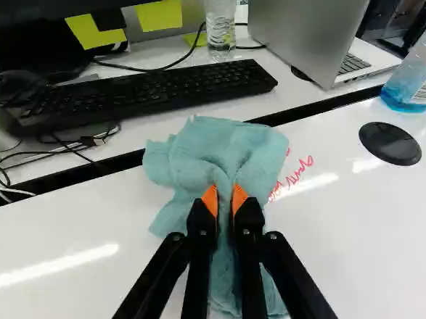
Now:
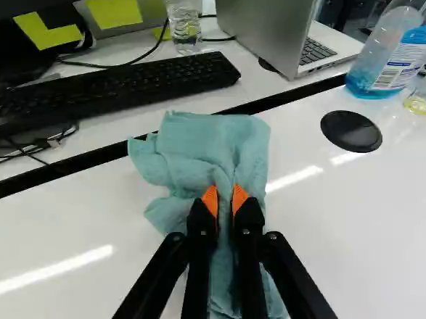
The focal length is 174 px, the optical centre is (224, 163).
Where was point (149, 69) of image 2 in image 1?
[186, 75]
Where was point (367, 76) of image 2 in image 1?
[405, 89]
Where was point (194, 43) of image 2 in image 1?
[228, 50]
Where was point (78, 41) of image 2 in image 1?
[115, 44]
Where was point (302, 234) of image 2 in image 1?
[350, 245]
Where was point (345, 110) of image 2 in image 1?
[383, 122]
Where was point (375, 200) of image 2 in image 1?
[419, 214]
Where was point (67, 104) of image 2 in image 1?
[112, 105]
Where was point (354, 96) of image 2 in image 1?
[389, 108]
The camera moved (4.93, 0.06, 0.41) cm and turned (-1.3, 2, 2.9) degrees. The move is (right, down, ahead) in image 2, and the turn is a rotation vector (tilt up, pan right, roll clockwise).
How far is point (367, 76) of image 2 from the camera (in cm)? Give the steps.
Same point in image 1: (405, 89)
Lens distortion: too large to triangulate
Estimated depth ≈ 28.7 cm
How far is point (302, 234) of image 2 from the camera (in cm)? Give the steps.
Same point in image 1: (350, 245)
Lens distortion: small
Without the rotation = (350, 245) rotated by (1.3, -2, -2.9) degrees = (344, 232)
Parallax in x = 344 − 302 = 42 px
Pixels from centre = 344 − 224 = 120 px
Depth = (focal length × move right − pixels from centre × move ahead) ÷ parallax = (174 × 4.93 − 120 × 0.41) ÷ 42 = (857.82 − 49.2) ÷ 42 = 808.62 ÷ 42 = 19.3 cm
